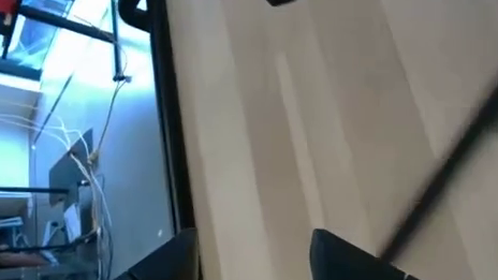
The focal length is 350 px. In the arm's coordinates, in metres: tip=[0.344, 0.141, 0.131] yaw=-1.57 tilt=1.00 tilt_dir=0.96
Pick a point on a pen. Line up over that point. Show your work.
Pen: pixel (463, 148)
Going straight down, the gripper lands at: (437, 241)
Gap right in the image: about 0.018 m
Gap up in the image: about 0.049 m
Image right, in the arm's axes = (cos(yaw), sin(yaw)) = (cos(-1.57), sin(-1.57)) = (0.001, -1.000)
Image up, in the arm's axes = (-sin(yaw), cos(yaw)) = (1.000, 0.001)
Move = gap right * image right + gap up * image up = 0.018 * (0.001, -1.000) + 0.049 * (1.000, 0.001) = (0.049, -0.018) m
New position = tip + move = (0.344, 0.141) + (0.049, -0.018) = (0.393, 0.123) m
Length of the move = sqrt(0.049^2 + (-0.018)^2) = 0.052 m
Already lined up (within 0.02 m)? 0.052 >= 0.02, so no
